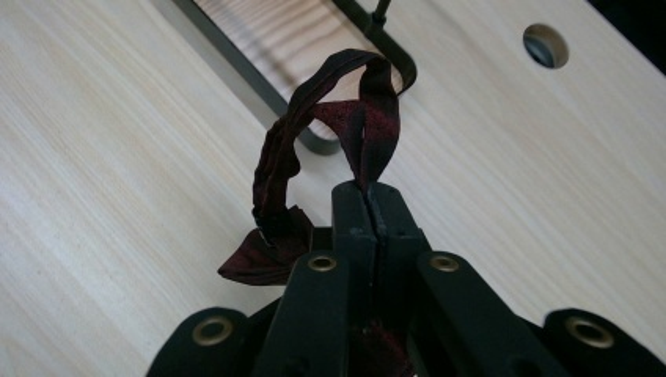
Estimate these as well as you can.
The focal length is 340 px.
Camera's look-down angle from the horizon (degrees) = 72
